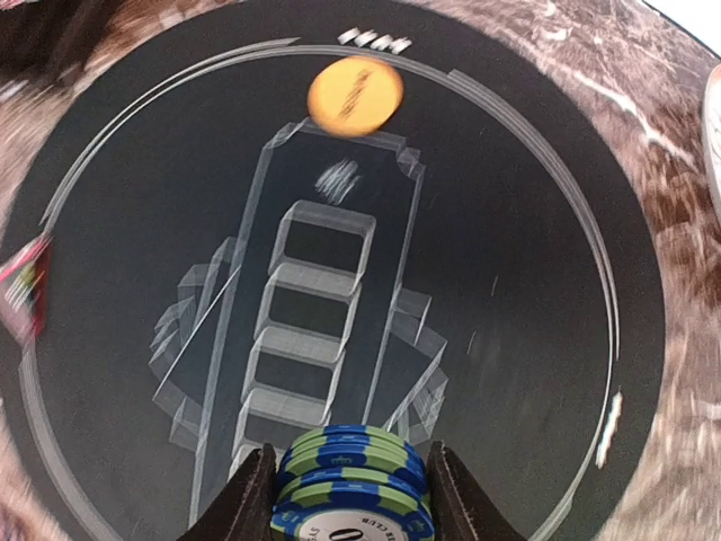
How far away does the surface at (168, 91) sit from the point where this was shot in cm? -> 20.8 cm
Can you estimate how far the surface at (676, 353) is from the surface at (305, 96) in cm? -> 30.1 cm
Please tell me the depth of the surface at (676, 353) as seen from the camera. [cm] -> 20.0 cm
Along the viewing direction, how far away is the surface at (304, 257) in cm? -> 20.2 cm
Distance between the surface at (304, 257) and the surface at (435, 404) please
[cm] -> 10.6 cm
